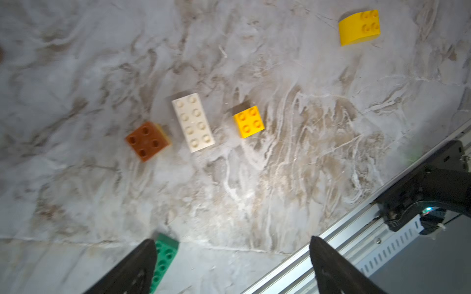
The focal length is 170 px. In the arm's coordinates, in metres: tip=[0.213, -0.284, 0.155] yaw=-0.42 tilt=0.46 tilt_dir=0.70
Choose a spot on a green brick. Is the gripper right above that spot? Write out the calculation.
Green brick: at (165, 244)
Spot straight below the gripper: (211, 184)
Error right in the image ≈ -0.061 m
Error up in the image ≈ -0.068 m
Image right, in the arm's axes = (cos(yaw), sin(yaw)) = (cos(-0.42), sin(-0.42)) = (0.913, -0.408)
Image up, in the arm's axes = (-sin(yaw), cos(yaw)) = (0.408, 0.913)
Move = error right · image right + error up · image up = -0.061 · (0.913, -0.408) + (-0.068) · (0.408, 0.913) = (-0.083, -0.037) m
Goal = tip + move = (0.213, -0.284) + (-0.083, -0.037) = (0.130, -0.321) m
Length of the move = √((-0.083)² + (-0.037)²) = 0.091 m
Lined up (within 0.02 m)? 0.091 ≥ 0.02, so no
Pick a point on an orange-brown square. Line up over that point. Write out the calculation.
Orange-brown square: at (148, 140)
Spot straight below the gripper: (211, 184)
Error right in the image ≈ -0.072 m
Error up in the image ≈ 0.059 m
Image right, in the arm's axes = (cos(yaw), sin(yaw)) = (cos(-0.42), sin(-0.42)) = (0.913, -0.408)
Image up, in the arm's axes = (-sin(yaw), cos(yaw)) = (0.408, 0.913)
Move = error right · image right + error up · image up = -0.072 · (0.913, -0.408) + 0.059 · (0.408, 0.913) = (-0.042, 0.083) m
Goal = tip + move = (0.213, -0.284) + (-0.042, 0.083) = (0.171, -0.201) m
Length of the move = √((-0.042)² + 0.083²) = 0.093 m
Lined up before the move (within 0.02 m)? 0.093 ≥ 0.02, so no
